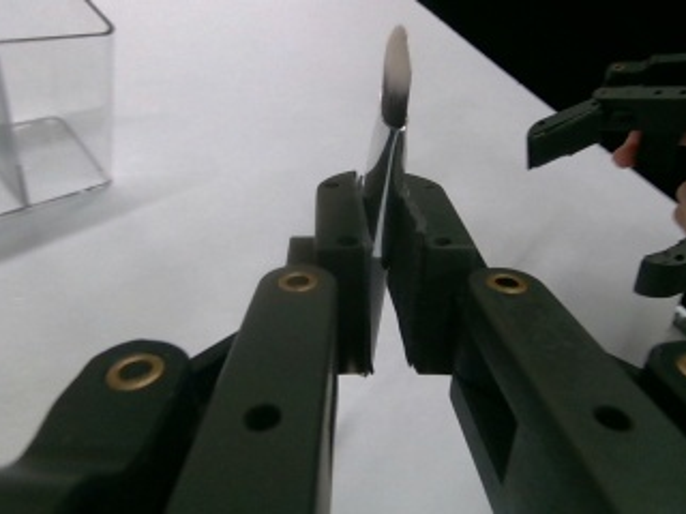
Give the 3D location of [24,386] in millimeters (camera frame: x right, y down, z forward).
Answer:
(-120, 49, 176)

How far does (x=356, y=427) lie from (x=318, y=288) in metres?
0.15

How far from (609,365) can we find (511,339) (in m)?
0.01

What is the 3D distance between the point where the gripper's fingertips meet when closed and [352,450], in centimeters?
13.3

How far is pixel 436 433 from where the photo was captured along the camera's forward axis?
22.4 centimetres

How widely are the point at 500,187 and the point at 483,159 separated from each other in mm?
33

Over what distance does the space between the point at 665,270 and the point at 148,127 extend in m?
0.28

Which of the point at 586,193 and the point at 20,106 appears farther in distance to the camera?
the point at 586,193

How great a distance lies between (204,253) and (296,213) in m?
0.07

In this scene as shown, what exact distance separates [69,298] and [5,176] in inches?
2.42

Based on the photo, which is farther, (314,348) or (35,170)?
(35,170)

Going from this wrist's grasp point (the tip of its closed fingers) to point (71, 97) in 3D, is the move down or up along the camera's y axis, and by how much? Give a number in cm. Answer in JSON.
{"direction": "up", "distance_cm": 6.1}

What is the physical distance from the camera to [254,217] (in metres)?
0.27

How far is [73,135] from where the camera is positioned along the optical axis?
0.21 meters

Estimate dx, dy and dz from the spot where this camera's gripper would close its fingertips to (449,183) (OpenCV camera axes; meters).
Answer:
(0.076, -0.052, 0.250)

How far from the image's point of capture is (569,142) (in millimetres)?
239

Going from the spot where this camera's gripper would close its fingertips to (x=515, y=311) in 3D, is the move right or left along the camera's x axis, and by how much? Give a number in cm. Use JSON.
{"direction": "right", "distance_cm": 2.1}

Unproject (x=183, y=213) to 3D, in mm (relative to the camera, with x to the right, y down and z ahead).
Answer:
(-86, -24, 252)

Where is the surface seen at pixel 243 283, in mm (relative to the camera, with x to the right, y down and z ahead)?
(-51, 14, 238)

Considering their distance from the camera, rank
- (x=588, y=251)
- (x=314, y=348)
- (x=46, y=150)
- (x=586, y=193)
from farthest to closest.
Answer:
1. (x=586, y=193)
2. (x=588, y=251)
3. (x=46, y=150)
4. (x=314, y=348)

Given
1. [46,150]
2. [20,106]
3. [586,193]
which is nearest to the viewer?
[20,106]

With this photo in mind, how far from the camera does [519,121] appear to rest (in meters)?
0.47

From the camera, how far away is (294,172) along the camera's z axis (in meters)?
0.30

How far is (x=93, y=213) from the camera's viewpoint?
0.763ft

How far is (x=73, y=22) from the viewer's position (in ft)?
0.64

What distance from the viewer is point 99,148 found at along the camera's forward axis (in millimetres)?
223

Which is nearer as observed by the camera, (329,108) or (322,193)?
(322,193)
